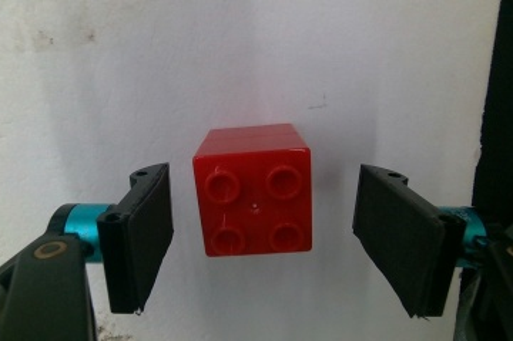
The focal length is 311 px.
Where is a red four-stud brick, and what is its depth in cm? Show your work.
Location: (256, 192)
Endpoints: (196, 195), (311, 186)
Size in pixels = sqrt((311 - 196)^2 + (195 - 186)^2) = 115 px
Real size: about 3.1 cm
Depth = focal length * real size / size in pixels = 311 * 3.1 / 115 = 8.4 cm
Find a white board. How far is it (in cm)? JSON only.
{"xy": [76, 93], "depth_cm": 12.0}
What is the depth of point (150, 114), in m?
0.121
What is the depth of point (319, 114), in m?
0.119
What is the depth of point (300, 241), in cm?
8.7
